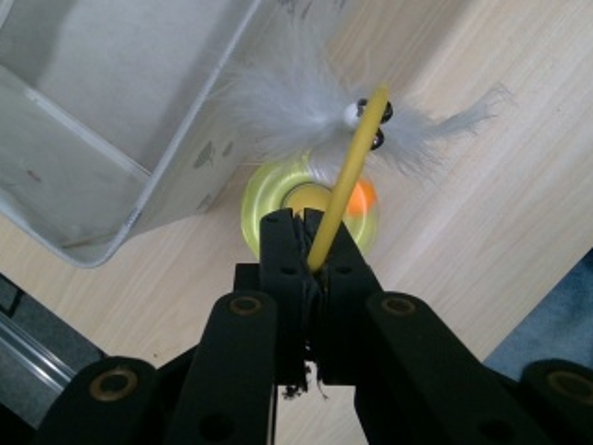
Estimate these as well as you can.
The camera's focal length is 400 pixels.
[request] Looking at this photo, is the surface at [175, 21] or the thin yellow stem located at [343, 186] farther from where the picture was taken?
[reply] the surface at [175, 21]
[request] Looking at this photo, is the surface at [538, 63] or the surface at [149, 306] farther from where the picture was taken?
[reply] the surface at [149, 306]
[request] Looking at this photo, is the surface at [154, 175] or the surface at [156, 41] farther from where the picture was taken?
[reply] the surface at [156, 41]
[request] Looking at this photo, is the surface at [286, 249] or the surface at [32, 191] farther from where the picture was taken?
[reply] the surface at [32, 191]
